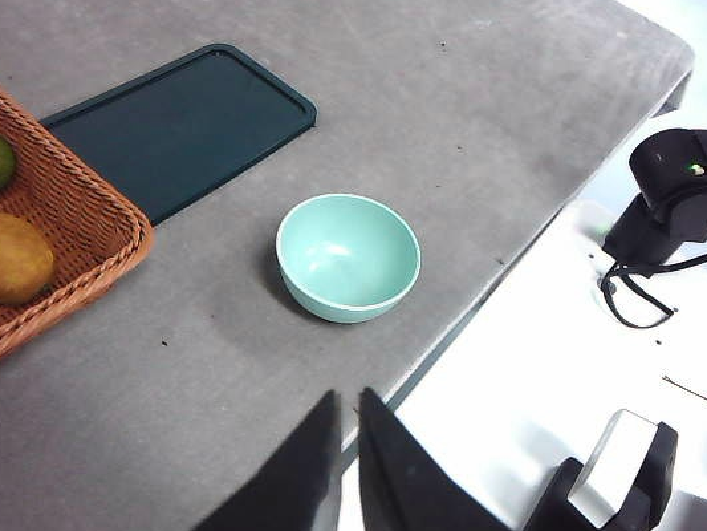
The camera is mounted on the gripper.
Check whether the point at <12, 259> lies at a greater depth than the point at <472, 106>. Nope
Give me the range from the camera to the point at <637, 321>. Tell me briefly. Somewhere near 57.7 cm.
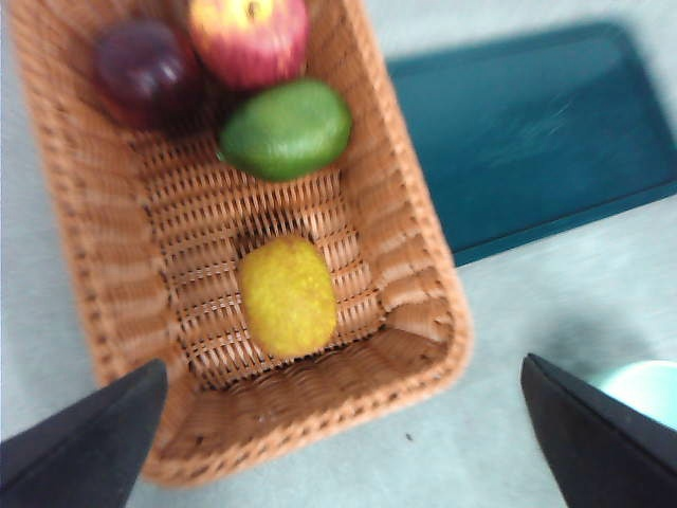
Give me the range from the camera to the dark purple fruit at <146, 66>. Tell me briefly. Somewhere near 26.1 cm.
